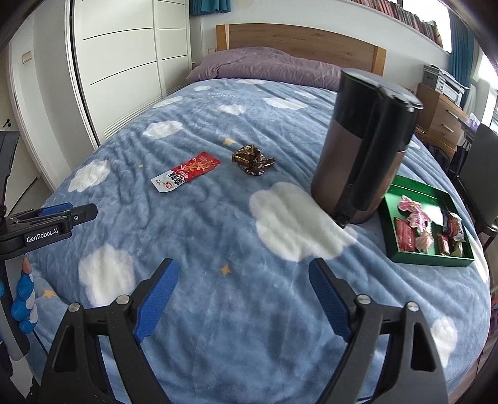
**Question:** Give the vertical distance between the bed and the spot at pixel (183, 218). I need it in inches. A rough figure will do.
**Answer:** 0

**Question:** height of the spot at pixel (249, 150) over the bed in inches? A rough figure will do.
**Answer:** 2

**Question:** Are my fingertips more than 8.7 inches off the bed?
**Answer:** No.

